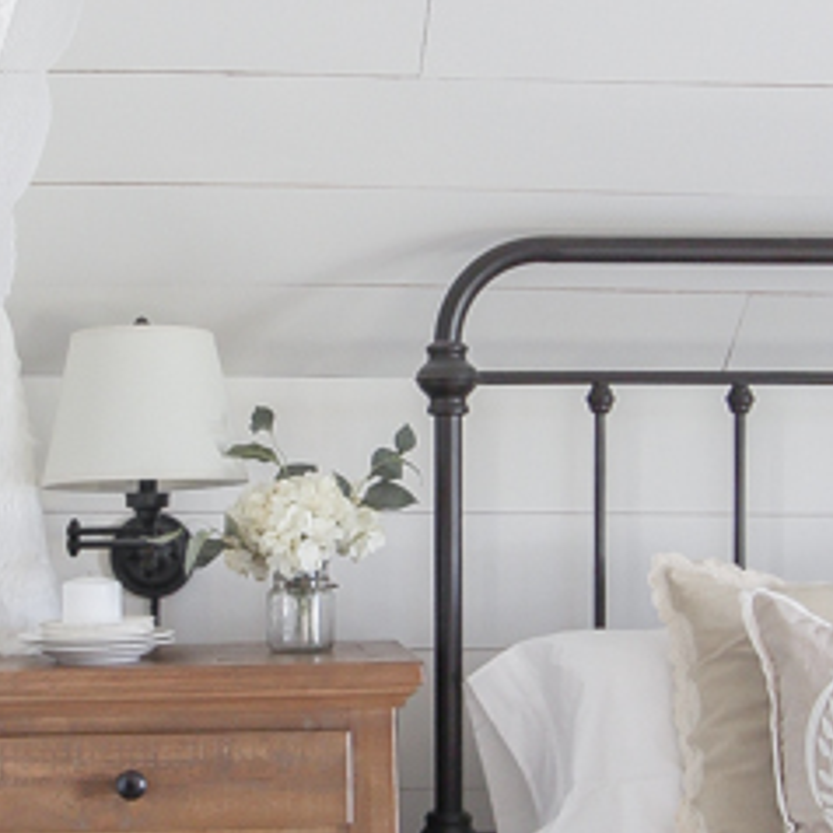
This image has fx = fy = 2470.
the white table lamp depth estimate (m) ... 3.18
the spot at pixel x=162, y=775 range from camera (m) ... 3.00
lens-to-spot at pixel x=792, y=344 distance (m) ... 3.51
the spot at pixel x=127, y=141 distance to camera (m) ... 3.15
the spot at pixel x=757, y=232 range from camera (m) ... 3.36
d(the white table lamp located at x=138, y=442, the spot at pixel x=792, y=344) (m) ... 0.98
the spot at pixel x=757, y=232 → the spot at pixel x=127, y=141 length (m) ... 0.87
